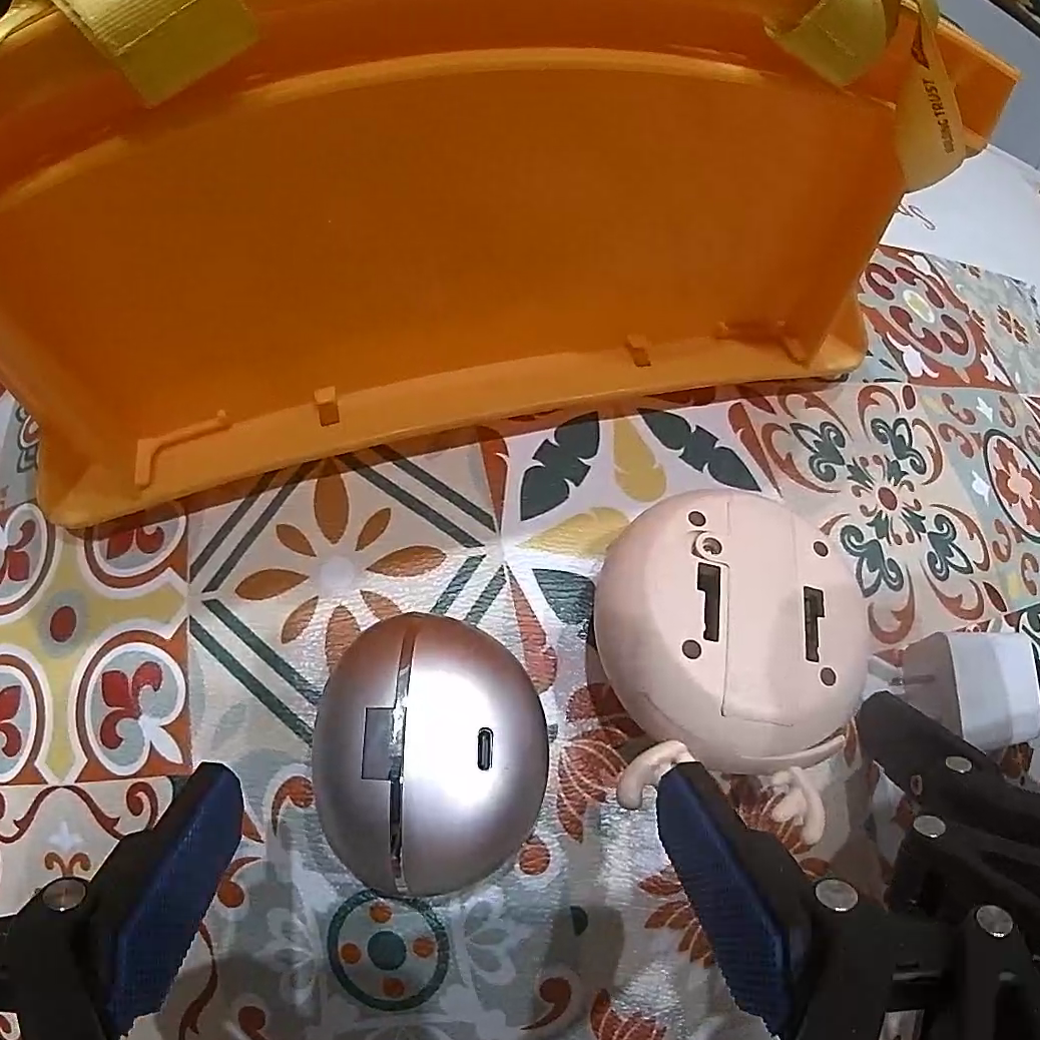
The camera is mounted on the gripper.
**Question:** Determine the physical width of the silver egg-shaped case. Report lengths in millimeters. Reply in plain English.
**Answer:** Looks like 51 millimeters.

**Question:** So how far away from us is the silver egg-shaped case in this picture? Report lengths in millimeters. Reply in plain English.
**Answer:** About 122 millimeters.

